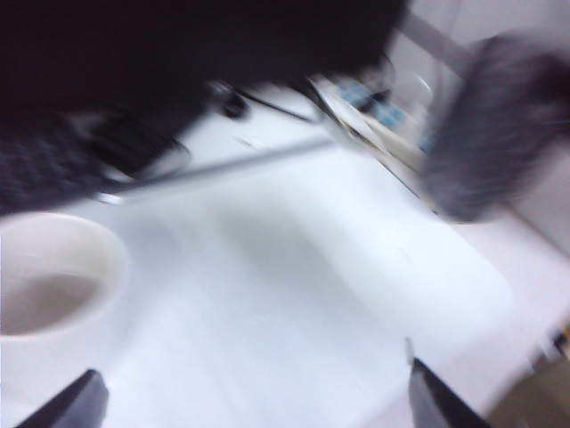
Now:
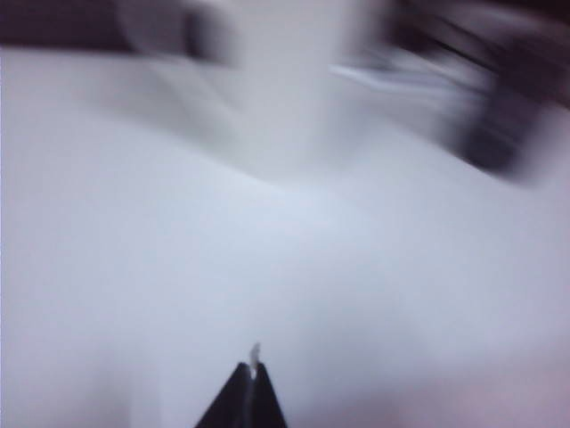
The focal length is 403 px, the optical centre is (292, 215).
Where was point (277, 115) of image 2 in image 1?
[34, 383]
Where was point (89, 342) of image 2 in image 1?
out of view
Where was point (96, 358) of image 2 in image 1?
out of view
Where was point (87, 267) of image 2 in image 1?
out of view
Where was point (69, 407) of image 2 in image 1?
out of view
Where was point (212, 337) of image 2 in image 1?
out of view
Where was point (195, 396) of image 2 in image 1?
out of view
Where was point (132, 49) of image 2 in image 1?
out of view
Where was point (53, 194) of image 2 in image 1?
out of view
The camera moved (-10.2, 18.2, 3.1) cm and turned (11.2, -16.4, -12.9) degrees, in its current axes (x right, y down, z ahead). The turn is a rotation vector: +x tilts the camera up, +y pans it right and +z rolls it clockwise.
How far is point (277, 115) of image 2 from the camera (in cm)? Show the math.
Same point in image 1: (34, 383)
Lens distortion: small
With the camera's turn undone = (34, 383) rotated by (-11.2, 16.4, 12.9) degrees = (124, 403)
Disparity in y = 403 - 115 = 288 px
Pixels from centre = 403 - 215 = 188 px
Depth = (focal length * move down - pixels from centre * move ahead) / disparity = (403 * 18.2 - 188 * 3.1) / 288 = (7334.6 - 582.8) / 288 = 6751.8 / 288 = 23.4 cm
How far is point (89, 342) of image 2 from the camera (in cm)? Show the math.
Same point in image 1: out of view, so can't triangulate
Depth: about 16.3 cm
